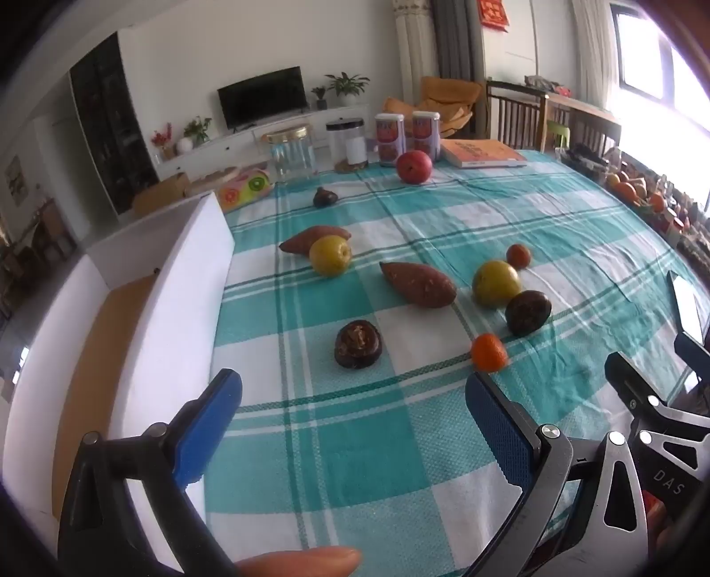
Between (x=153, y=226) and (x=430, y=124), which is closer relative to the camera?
(x=153, y=226)

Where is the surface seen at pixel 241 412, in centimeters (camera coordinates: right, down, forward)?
(-9.7, 10.5, 21.3)

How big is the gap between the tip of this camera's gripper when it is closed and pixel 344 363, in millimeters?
99

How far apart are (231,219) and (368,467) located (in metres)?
0.475

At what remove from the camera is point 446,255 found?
323 millimetres

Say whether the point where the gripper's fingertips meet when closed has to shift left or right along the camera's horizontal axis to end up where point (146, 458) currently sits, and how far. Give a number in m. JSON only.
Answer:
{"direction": "left", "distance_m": 0.055}

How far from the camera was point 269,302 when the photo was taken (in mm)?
306

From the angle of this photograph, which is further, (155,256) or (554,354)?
(155,256)

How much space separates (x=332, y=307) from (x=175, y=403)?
182 mm

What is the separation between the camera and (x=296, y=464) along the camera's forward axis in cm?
17.7

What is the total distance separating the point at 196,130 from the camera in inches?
83.62

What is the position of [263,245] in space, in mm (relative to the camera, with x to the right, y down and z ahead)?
(-133, -73, 395)

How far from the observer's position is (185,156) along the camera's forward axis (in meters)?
2.202

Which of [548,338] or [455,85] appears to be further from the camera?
[455,85]

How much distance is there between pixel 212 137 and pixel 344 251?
2912mm

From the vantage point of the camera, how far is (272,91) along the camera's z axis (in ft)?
6.885

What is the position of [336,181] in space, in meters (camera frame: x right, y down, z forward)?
(-0.030, -0.230, 0.529)

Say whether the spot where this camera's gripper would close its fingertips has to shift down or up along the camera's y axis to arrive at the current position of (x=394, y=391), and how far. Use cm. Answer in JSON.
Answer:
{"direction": "down", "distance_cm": 4.5}

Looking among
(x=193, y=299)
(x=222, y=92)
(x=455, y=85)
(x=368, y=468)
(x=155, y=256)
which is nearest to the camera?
(x=368, y=468)

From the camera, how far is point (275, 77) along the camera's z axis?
6.584ft

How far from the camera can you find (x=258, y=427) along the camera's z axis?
7.96 inches

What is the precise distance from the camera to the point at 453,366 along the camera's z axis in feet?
0.721

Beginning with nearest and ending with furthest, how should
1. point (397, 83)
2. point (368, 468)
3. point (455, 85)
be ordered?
point (368, 468), point (455, 85), point (397, 83)

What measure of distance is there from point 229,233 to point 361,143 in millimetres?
338

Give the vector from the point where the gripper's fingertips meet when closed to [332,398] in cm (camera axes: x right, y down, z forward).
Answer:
(-1.5, 5.2, 8.6)

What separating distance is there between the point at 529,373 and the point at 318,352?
0.196 m

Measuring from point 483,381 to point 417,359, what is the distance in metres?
0.138
